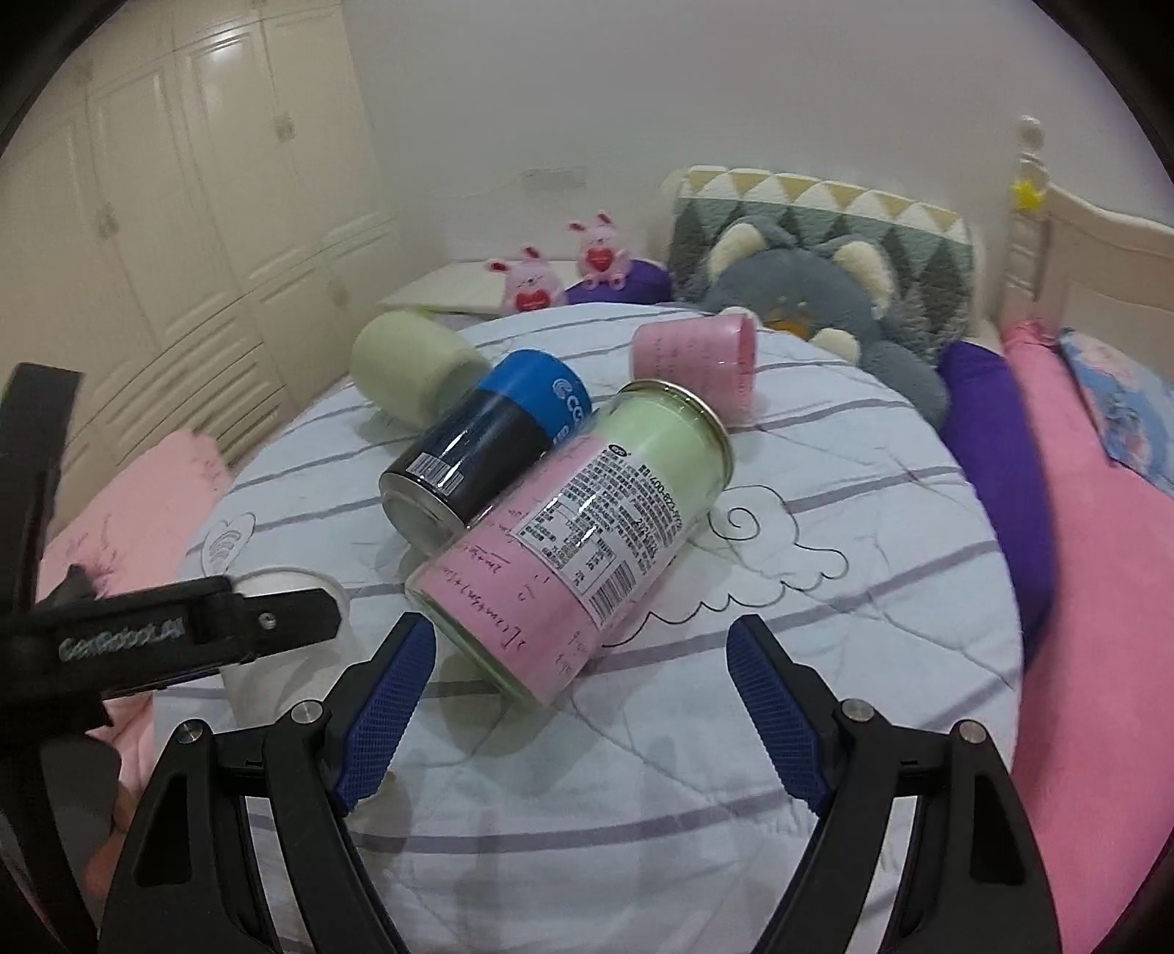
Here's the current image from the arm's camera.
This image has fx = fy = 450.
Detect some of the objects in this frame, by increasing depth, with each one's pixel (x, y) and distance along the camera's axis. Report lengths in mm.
1. white cup: [260, 691], 121 mm
2. pink and green can: [555, 569], 137 mm
3. black and blue can: [531, 401], 217 mm
4. pink cup: [713, 357], 231 mm
5. light green cup: [415, 368], 265 mm
6. patterned cushion: [930, 249], 558 mm
7. gray plush toy: [839, 296], 622 mm
8. pink rabbit figurine: [532, 284], 669 mm
9. pink rabbit figurine: [602, 257], 805 mm
10. purple pillow: [648, 283], 860 mm

